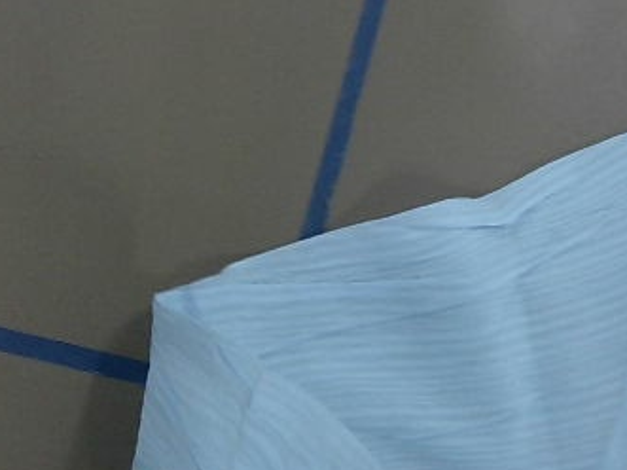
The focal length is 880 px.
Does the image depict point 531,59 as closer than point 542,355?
No

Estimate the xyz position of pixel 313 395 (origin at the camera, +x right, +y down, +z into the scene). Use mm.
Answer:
(0, 61, 335)

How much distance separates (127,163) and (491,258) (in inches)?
6.08

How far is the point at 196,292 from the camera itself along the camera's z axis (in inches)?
13.26

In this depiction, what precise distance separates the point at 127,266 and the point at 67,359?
4.3 cm

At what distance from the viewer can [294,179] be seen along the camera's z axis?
1.225 feet

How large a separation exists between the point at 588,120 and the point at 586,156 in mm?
19

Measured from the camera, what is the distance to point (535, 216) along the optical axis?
0.373m

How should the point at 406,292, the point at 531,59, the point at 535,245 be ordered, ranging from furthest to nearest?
1. the point at 531,59
2. the point at 535,245
3. the point at 406,292

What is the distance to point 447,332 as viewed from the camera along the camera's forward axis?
0.347m

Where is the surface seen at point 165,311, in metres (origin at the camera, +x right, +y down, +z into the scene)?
(-0.053, 0.028, 0.320)

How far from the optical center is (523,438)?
1.147 feet

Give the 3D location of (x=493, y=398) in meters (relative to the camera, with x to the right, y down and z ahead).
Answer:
(0.071, 0.065, 0.347)

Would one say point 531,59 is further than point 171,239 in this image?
Yes

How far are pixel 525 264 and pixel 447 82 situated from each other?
0.089 meters

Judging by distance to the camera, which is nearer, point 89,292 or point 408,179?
point 89,292

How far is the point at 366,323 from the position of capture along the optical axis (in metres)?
0.344

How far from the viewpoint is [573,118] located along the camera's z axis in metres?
0.394

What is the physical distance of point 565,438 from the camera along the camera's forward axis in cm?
35.7

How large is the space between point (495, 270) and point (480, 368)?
0.040 metres

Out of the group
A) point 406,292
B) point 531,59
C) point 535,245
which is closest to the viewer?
point 406,292

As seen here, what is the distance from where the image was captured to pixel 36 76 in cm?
37.1

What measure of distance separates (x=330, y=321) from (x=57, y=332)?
10.8 cm
